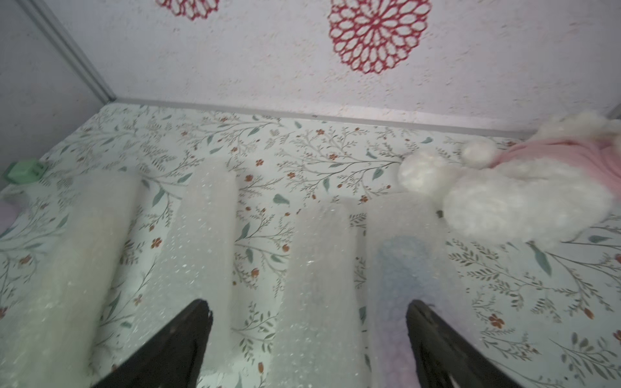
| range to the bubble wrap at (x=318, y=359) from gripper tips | 0.13 m |
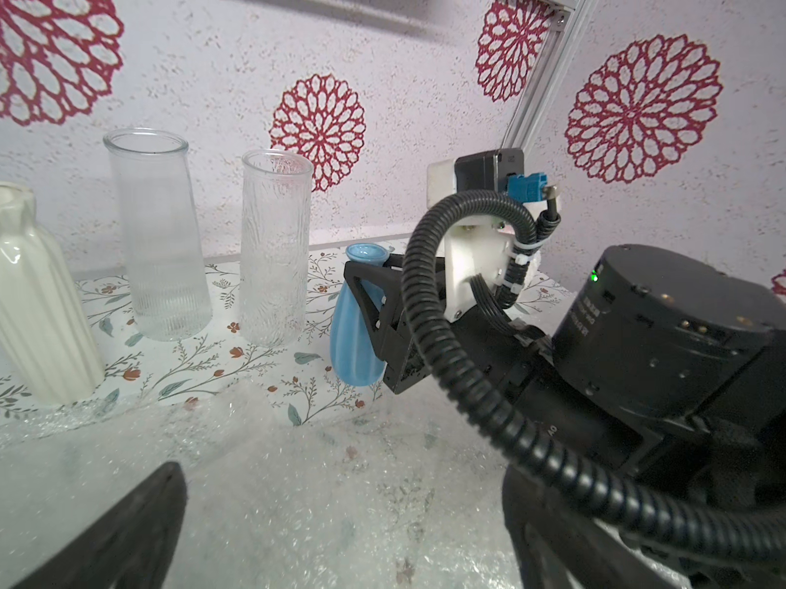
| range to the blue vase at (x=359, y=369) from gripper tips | 0.21 m |
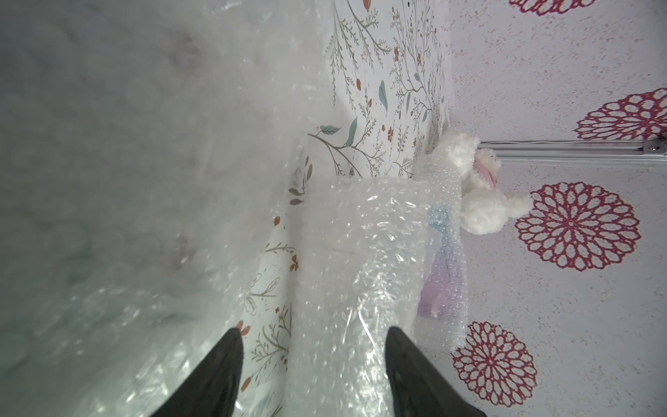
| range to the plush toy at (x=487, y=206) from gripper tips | 0.38 m |
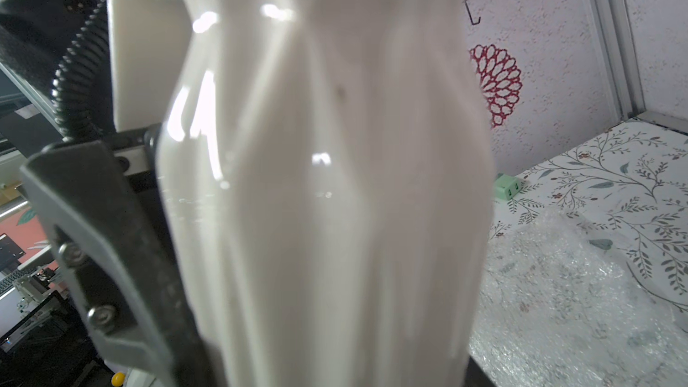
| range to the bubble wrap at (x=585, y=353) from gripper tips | 0.38 m |
